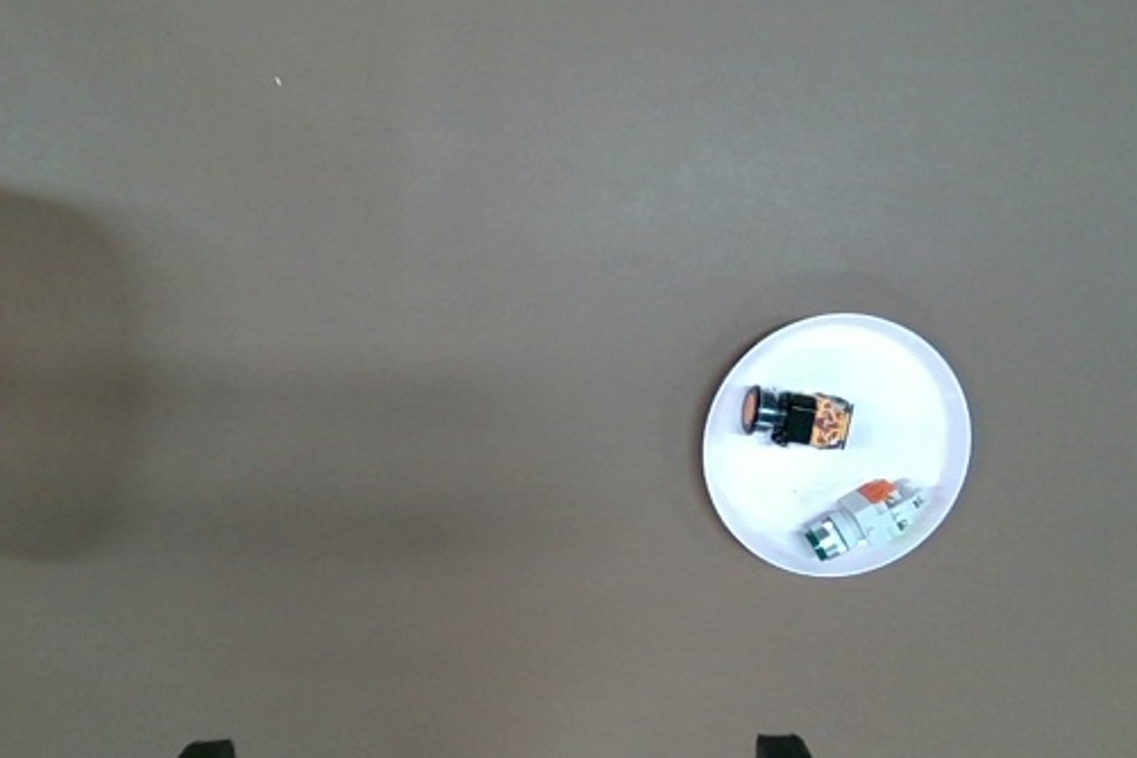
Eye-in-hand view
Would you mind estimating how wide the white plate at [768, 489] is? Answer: I'd put it at 0.18 meters.
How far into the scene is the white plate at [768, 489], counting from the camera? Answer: I'd say 0.62 meters.
